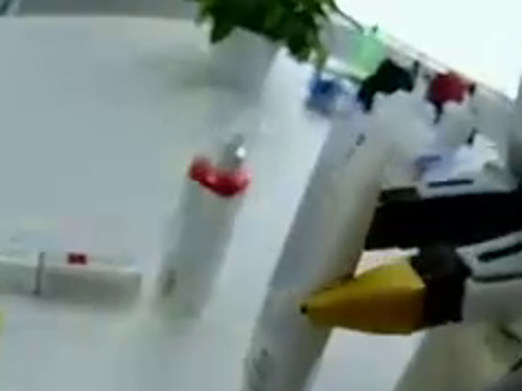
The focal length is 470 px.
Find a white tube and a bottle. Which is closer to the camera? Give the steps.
White tube: at (332, 217), depth ≈ 18.5 cm
Bottle: at (215, 188), depth ≈ 32.4 cm
Comparison: 18.5 < 32.4
Closer to the camera: white tube
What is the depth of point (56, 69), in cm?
80.1
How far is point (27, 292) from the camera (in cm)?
35.7
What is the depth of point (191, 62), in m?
1.083
